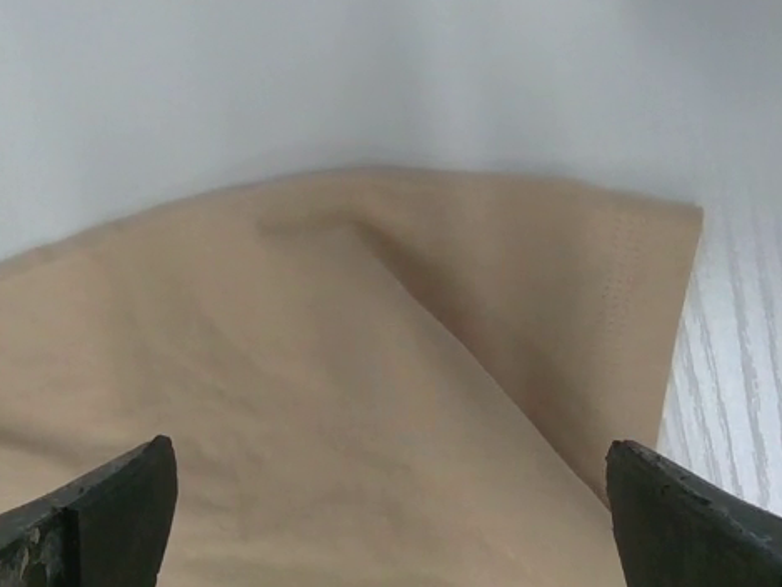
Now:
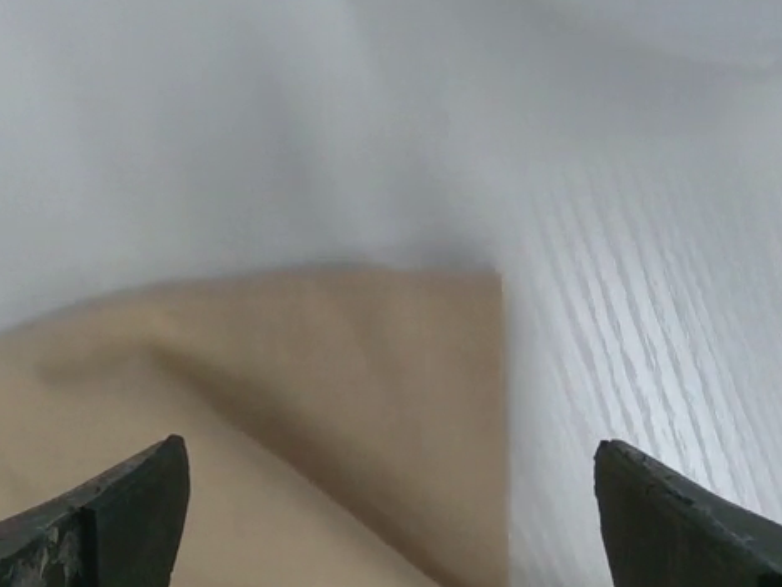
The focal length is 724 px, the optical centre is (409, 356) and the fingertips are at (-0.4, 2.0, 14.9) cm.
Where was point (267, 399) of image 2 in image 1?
[454, 284]
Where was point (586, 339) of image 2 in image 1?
[766, 283]
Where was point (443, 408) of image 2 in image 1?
[619, 324]
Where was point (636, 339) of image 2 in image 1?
out of view
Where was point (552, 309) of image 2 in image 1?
[743, 249]
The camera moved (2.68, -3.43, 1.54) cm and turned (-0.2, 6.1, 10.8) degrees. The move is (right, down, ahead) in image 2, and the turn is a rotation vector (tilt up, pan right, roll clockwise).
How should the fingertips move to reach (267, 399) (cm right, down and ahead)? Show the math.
Match in image 1: (454, 284)
Lens distortion: small
Corrected for the turn = (454, 284) rotated by (0.2, -6.1, -10.8) degrees = (363, 282)
Disparity in y = 282 - 399 = -117 px
Pixels from centre = 282 - 356 = -74 px
Depth = (focal length * move down - pixels from centre * move ahead) / disparity = (724 * (-3.43) - (-74) * 1.54) / (-117) = (-2483.32 - (-113.96)) / (-117) = -2369.36 / (-117) = 20.3 cm
Right of the camera = (x - centre x) * depth / focal length = (267 - 409) * 20.3 / 724 = -4.0 cm
Down from the camera = (y - centre y) * depth / focal length = (399 - 356) * 20.3 / 724 = 1.2 cm
Offset = (right, down, depth) - fingertips = (-4.0, 1.2, 20.3) - (-0.4, 2.0, 14.9) = (-3.6, -0.8, 5.4) cm
Between the fingers? no
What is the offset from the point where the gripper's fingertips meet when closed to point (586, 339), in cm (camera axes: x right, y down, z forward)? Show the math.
Match in image 1: (766, 283)
Lens distortion: small
Corrected for the turn = (766, 283) rotated by (0.2, -6.1, -10.8) degrees = (656, 228)
Disparity in y = 228 - 339 = -111 px
Pixels from centre = 228 - 356 = -128 px
Depth = (focal length * move down - pixels from centre * move ahead) / disparity = (724 * (-3.43) - (-128) * 1.54) / (-111) = (-2483.32 - (-197.12)) / (-111) = -2286.2 / (-111) = 20.6 cm
Right of the camera = (x - centre x) * depth / focal length = (586 - 409) * 20.6 / 724 = 5.0 cm
Down from the camera = (y - centre y) * depth / focal length = (339 - 356) * 20.6 / 724 = -0.5 cm
Offset = (right, down, depth) - fingertips = (5.0, -0.5, 20.6) - (-0.4, 2.0, 14.9) = (5.4, -2.5, 5.7) cm
Between the fingers? no
